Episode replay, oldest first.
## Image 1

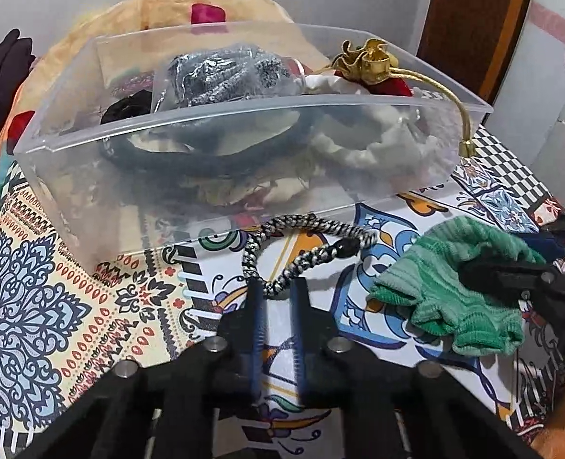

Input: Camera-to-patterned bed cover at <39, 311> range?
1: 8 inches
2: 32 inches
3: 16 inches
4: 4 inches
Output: 4
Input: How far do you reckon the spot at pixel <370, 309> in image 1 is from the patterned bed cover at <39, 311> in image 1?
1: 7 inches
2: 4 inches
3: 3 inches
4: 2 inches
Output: 1
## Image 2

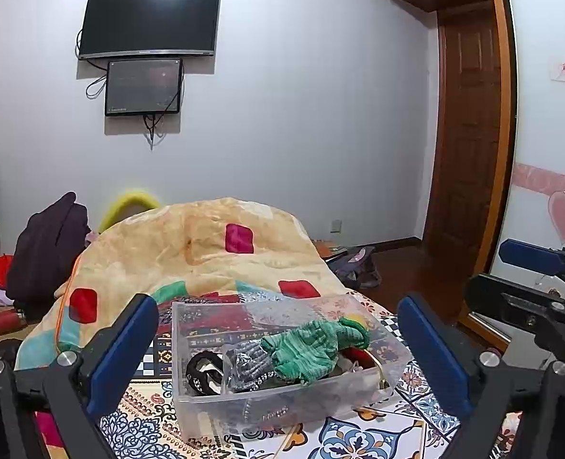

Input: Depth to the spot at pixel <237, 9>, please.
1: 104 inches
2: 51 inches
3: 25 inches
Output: 2
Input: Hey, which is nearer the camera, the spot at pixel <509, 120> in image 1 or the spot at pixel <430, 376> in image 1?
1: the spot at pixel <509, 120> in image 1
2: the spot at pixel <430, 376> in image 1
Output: 2
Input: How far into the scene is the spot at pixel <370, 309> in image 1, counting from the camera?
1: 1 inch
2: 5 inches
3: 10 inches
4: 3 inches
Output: 2
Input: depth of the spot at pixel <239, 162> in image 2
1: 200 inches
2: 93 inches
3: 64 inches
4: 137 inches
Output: 3
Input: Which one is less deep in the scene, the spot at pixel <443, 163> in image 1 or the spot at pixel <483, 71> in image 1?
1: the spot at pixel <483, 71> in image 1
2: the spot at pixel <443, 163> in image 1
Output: 2
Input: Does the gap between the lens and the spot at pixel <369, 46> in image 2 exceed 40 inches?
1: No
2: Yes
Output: 2
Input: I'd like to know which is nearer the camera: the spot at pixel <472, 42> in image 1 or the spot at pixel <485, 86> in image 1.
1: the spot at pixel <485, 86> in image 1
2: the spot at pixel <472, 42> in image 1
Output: 1
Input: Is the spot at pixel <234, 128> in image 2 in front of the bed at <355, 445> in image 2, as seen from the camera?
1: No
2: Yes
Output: 1
